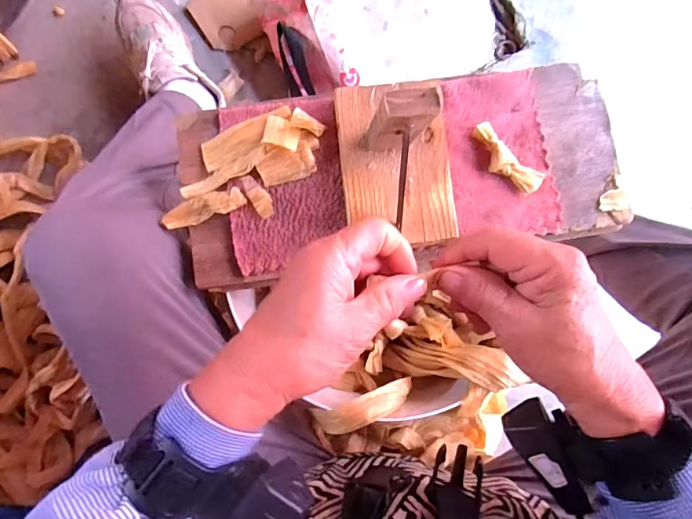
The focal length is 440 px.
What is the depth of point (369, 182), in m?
0.364
